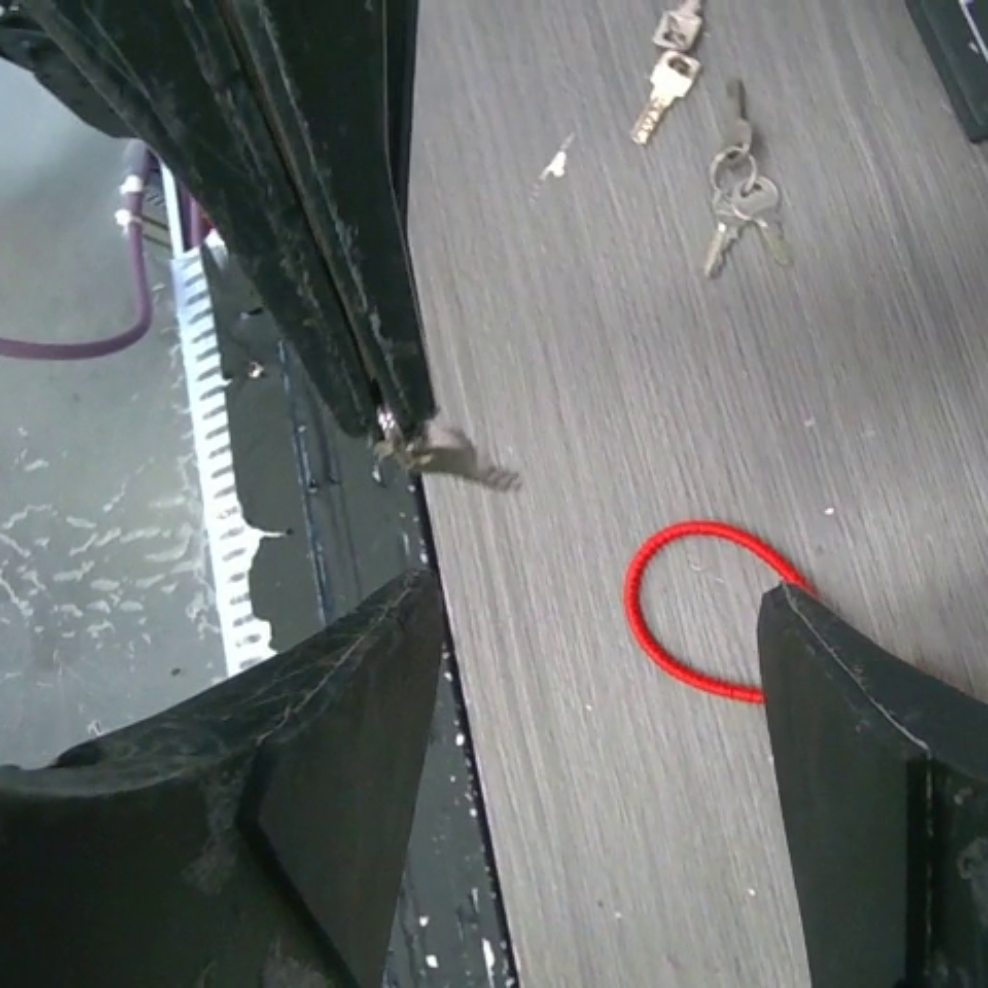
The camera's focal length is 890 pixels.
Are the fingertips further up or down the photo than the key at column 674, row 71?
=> down
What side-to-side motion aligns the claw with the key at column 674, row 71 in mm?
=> 26 millimetres right
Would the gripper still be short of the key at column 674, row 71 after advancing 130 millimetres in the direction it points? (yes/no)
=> yes
